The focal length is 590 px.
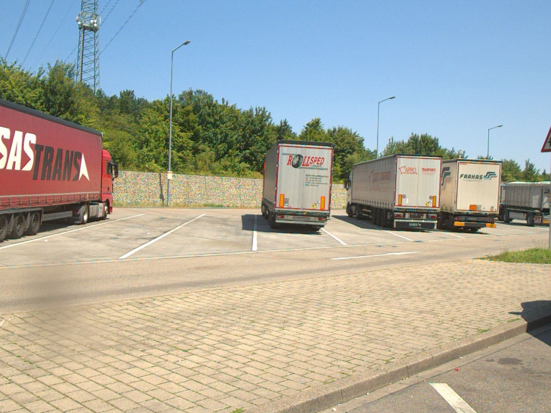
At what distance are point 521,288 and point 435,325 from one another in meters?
3.81

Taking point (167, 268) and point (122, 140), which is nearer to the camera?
point (167, 268)

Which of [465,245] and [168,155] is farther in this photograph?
[168,155]

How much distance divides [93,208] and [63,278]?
1634 centimetres

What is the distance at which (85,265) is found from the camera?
536 inches

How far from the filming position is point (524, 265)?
14.0 metres

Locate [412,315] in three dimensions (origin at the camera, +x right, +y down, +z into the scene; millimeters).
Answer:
(1795, 1355, 7734)

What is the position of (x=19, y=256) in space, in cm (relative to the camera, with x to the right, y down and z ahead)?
(-642, 121, 1473)

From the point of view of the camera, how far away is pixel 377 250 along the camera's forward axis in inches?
761

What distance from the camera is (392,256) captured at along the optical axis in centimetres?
1695

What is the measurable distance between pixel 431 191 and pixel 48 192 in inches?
790

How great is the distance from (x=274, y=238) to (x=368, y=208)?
1940cm

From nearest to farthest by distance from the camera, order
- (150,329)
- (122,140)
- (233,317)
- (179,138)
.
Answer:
(150,329), (233,317), (122,140), (179,138)

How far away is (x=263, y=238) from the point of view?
2309cm

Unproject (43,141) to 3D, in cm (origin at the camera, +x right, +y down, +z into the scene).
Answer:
(-800, -213, 2025)

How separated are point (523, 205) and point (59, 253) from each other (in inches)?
1671

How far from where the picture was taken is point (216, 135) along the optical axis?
5709 cm

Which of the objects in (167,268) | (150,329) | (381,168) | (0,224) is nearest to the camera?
(150,329)

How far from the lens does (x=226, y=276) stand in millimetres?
11814

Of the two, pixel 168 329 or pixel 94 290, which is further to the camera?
pixel 94 290

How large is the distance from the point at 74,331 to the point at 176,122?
49724 mm

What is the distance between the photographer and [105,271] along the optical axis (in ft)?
40.7

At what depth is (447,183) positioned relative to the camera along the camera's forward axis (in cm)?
3453
